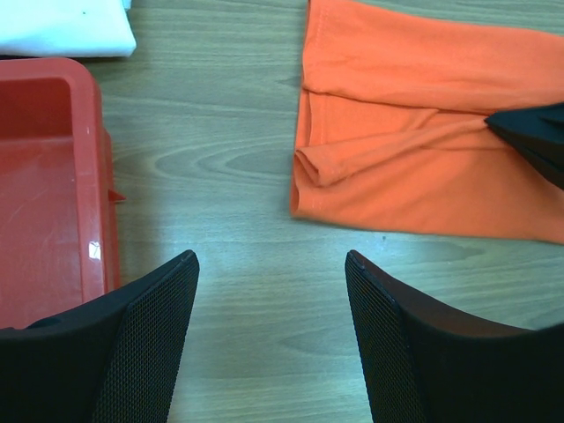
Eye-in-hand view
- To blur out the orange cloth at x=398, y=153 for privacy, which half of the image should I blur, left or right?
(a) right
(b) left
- (a)
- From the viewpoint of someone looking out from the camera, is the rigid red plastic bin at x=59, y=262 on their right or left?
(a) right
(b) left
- (b)
